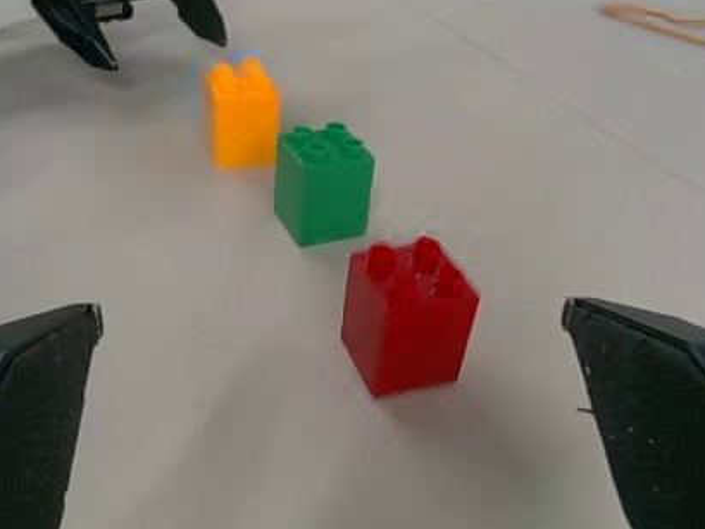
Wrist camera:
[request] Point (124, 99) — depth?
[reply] Approx. 15.9 inches
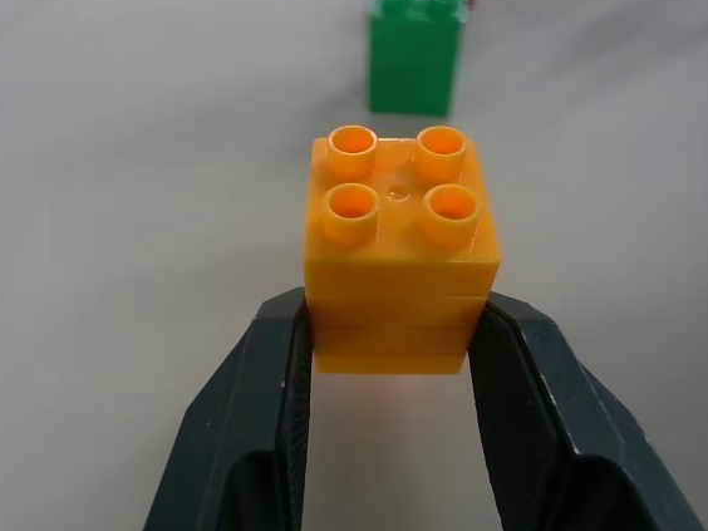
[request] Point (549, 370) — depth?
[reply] Approx. 2.7 inches
